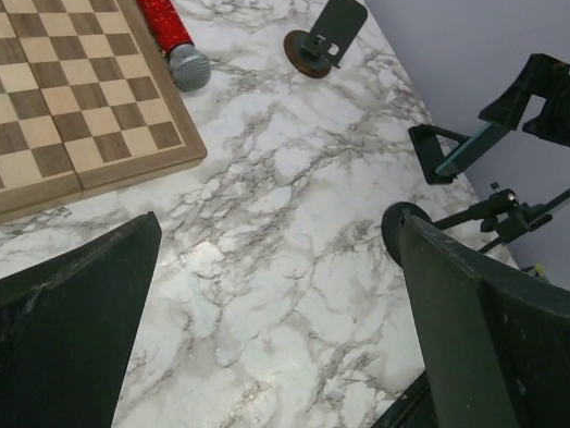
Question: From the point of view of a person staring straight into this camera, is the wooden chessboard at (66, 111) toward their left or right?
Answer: right

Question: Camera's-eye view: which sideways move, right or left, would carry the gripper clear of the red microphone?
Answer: right

